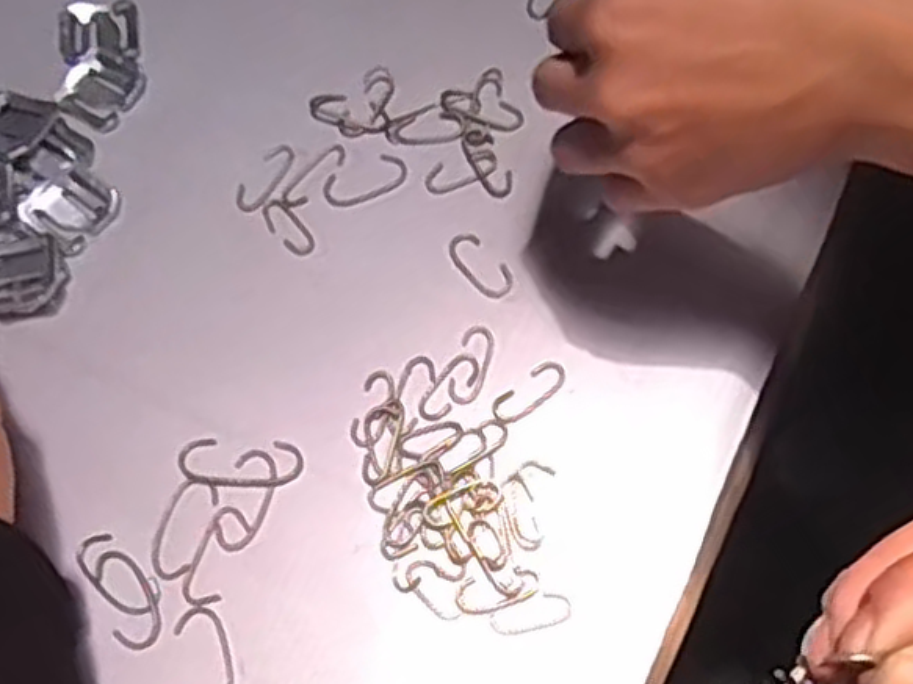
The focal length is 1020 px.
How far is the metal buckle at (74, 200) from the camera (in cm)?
43.1
